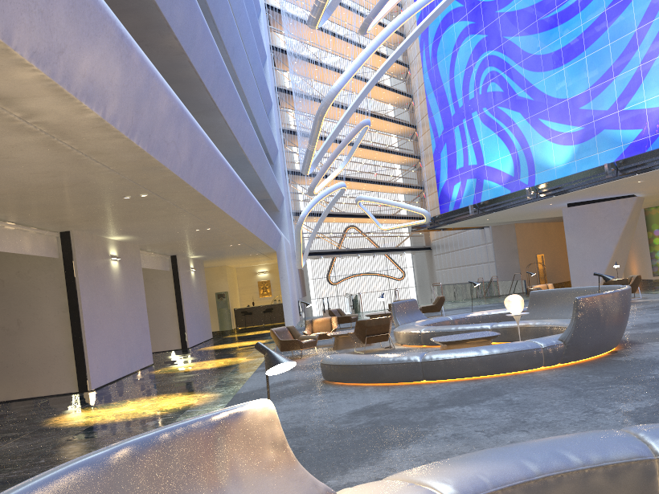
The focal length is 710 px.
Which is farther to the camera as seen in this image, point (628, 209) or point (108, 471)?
point (628, 209)

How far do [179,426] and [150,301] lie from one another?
23.3m

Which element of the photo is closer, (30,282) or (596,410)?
(596,410)

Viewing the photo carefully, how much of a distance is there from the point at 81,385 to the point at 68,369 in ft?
1.45

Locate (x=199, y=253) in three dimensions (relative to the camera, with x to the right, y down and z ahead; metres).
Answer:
(-4.89, 0.25, 26.89)

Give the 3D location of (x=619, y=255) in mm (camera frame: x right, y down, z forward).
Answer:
(13088, 404, 32087)

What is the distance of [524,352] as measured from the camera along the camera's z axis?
10101 mm

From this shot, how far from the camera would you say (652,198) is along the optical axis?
33940 millimetres

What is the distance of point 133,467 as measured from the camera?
3065mm

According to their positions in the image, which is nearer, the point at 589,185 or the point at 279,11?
the point at 589,185

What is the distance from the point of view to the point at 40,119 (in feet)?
22.2

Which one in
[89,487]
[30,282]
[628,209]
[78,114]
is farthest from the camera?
[628,209]

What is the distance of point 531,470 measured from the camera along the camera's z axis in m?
4.01

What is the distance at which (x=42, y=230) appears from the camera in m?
14.3

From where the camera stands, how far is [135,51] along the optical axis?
7.30 m

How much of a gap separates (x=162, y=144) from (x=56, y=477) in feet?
23.1

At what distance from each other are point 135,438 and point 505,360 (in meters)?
7.73

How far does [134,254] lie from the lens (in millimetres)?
19958

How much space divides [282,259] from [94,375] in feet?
54.4

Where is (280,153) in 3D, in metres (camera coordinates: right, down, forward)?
(-2.73, -5.14, 39.73)

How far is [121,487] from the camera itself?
9.69ft

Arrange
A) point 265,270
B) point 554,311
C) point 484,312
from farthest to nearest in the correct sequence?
point 265,270
point 484,312
point 554,311

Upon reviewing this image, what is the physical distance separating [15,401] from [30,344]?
123 centimetres
